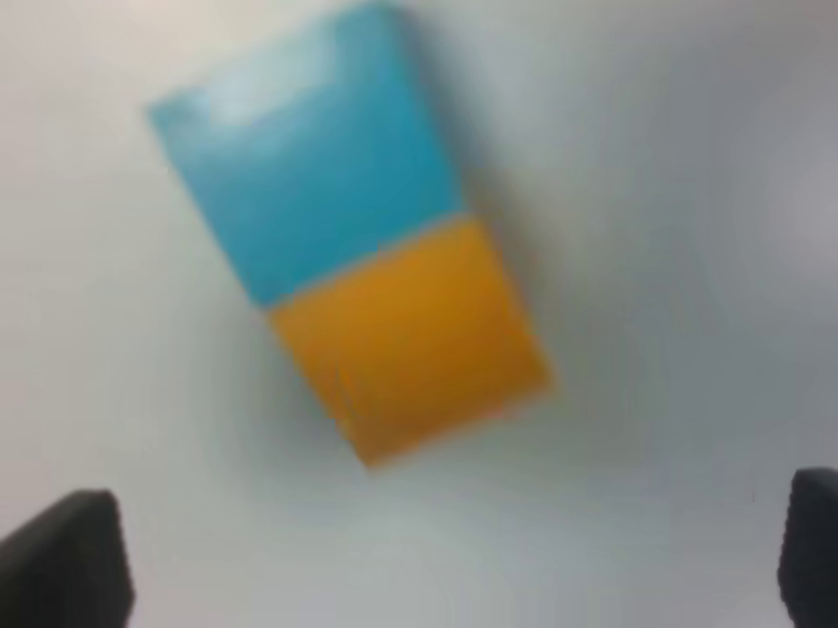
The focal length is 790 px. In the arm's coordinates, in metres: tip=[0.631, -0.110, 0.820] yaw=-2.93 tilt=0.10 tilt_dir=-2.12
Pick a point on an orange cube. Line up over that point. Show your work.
Orange cube: at (406, 342)
Spot straight below the gripper: (429, 434)
Gap right in the picture ~ -0.004 m
Gap up in the picture ~ 0.018 m
Picture right, in the arm's axes = (cos(yaw), sin(yaw)) = (cos(-2.93), sin(-2.93)) = (-0.978, -0.210)
Picture up, in the arm's axes = (-sin(yaw), cos(yaw)) = (0.210, -0.978)
Move = gap right * picture right + gap up * picture up = -0.004 * (-0.978, -0.210) + 0.018 * (0.210, -0.978) = (0.008, -0.017) m
Goal = tip + move = (0.631, -0.110) + (0.008, -0.017) = (0.639, -0.127) m
Distance to move = sqrt(0.008**2 + (-0.017)**2) = 0.019 m
Lined up before the move (within 0.02 m)? 0.019 < 0.02, so yes
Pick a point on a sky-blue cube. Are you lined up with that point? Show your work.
Sky-blue cube: at (314, 170)
Spot straight below the gripper: (429, 434)
Gap right in the picture ~ -0.019 m
Gap up in the picture ~ 0.049 m
Picture right, in the arm's axes = (cos(yaw), sin(yaw)) = (cos(-2.93), sin(-2.93)) = (-0.978, -0.210)
Picture up, in the arm's axes = (-sin(yaw), cos(yaw)) = (0.210, -0.978)
Move = gap right * picture right + gap up * picture up = -0.019 * (-0.978, -0.210) + 0.049 * (0.210, -0.978) = (0.029, -0.044) m
Goal = tip + move = (0.631, -0.110) + (0.029, -0.044) = (0.660, -0.154) m
Distance to move = sqrt(0.029**2 + (-0.044)**2) = 0.053 m
Lined up (within 0.02 m)? 0.053 >= 0.02, so no
